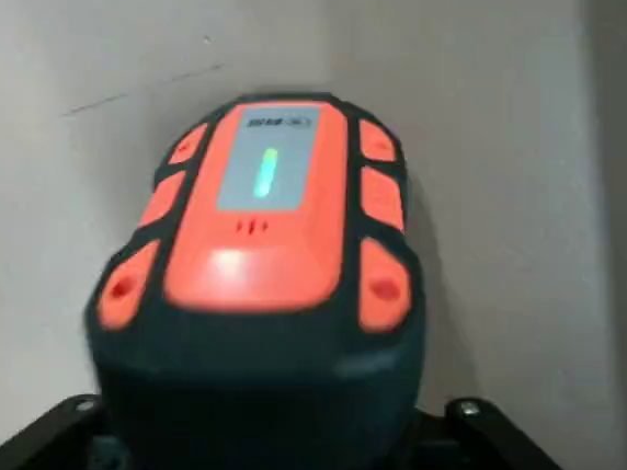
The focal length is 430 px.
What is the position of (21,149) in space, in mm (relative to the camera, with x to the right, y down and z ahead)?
(-111, -32, 160)

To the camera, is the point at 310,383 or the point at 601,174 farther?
the point at 601,174

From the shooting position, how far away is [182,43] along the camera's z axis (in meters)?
0.149

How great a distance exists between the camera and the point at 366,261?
83 mm

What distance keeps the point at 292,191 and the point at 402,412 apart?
50 mm

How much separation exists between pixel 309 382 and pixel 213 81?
4.80 inches

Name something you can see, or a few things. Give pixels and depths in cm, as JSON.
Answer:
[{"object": "scanner", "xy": [269, 284], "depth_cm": 7.7}]

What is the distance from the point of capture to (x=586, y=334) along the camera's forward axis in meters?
0.181

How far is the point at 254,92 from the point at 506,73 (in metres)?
0.091

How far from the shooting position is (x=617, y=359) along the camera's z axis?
0.184 m

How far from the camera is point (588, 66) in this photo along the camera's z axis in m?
0.150

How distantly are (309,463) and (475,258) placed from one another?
0.401 ft

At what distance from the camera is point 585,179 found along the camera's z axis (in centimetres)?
16.1

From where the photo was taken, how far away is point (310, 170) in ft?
0.328

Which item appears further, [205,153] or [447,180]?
[447,180]

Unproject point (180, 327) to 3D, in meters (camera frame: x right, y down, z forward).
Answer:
(-0.022, 0.016, 0.072)

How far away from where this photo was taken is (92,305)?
0.079m
